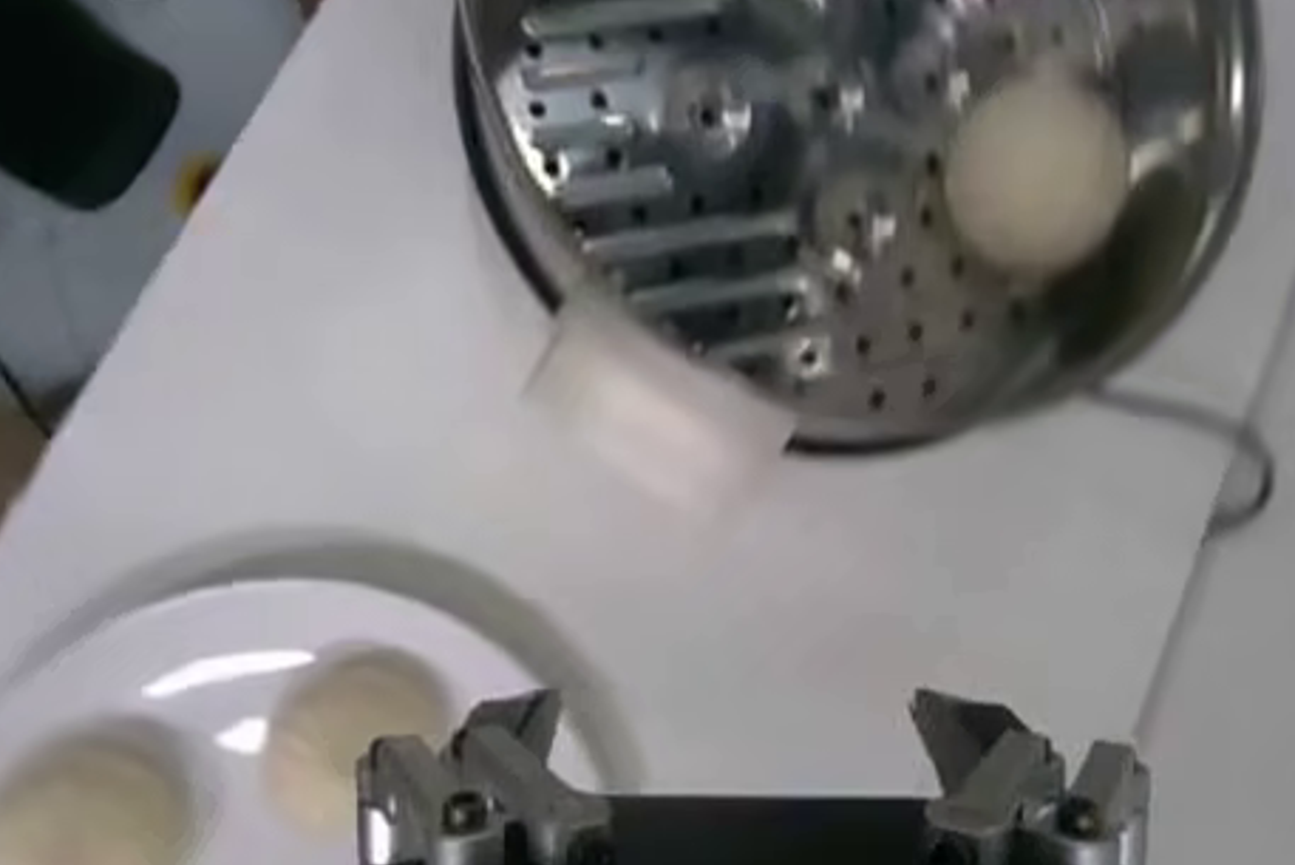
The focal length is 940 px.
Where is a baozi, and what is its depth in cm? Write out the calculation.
Location: (1035, 160)
Endpoints: (979, 100), (1094, 248)
Size in the image = sqrt((1094 - 979)^2 + (248 - 100)^2) = 187 px
Physical size: about 7.5 cm
Distance = focal length * physical size / size in the image = 940 * 7.5 / 187 = 37.7 cm
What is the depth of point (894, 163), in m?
0.387
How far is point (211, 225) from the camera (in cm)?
46.5
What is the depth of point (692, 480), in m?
0.310
